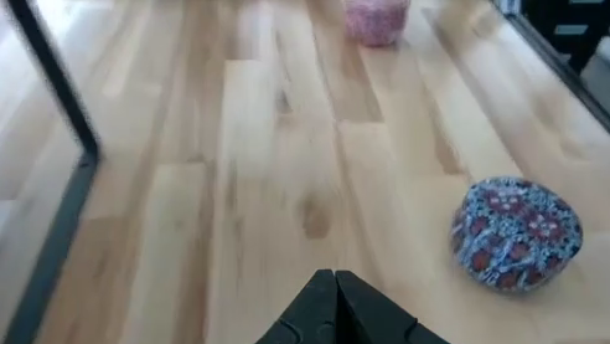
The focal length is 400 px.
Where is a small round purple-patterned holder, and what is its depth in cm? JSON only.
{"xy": [516, 225], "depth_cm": 20.8}
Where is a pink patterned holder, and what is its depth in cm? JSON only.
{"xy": [376, 18], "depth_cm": 38.6}
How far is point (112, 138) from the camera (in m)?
0.30
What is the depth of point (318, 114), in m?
0.33
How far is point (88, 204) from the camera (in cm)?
26.1
